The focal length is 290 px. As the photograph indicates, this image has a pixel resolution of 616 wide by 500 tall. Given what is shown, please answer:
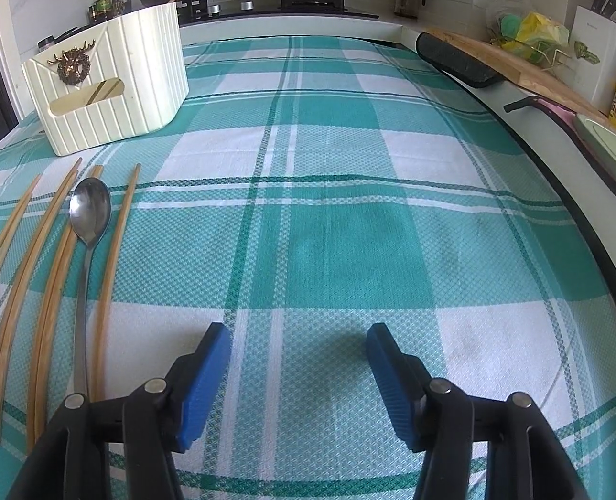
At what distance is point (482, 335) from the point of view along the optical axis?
12.2 cm

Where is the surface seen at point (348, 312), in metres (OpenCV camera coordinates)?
(0.019, 0.028, 0.131)

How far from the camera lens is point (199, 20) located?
541 mm

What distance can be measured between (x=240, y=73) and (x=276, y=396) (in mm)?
401

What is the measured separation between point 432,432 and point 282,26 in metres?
0.696

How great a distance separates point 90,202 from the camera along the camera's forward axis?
15.2 cm

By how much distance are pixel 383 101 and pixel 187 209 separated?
240 millimetres

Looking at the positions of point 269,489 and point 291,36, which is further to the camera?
point 291,36

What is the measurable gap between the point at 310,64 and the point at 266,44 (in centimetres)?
18.5

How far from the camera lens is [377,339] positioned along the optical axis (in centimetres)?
10.4

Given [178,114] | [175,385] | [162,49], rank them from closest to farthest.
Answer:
1. [175,385]
2. [162,49]
3. [178,114]

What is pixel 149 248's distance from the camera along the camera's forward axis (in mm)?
152

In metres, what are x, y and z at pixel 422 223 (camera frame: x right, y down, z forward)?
(0.070, -0.016, 0.168)

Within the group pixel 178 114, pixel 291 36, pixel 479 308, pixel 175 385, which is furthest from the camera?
pixel 291 36

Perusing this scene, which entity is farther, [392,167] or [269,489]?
[392,167]

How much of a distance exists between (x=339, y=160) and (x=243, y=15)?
633 mm

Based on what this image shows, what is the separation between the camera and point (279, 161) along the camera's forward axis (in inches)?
8.10

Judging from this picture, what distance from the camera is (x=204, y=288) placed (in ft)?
0.450

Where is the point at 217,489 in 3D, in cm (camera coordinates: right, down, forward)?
(-3.3, 9.1, 7.9)

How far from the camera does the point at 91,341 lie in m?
0.113

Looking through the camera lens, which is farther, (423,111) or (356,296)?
(423,111)

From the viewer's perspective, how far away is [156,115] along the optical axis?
23.3 centimetres

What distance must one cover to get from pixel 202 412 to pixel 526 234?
21.7 centimetres
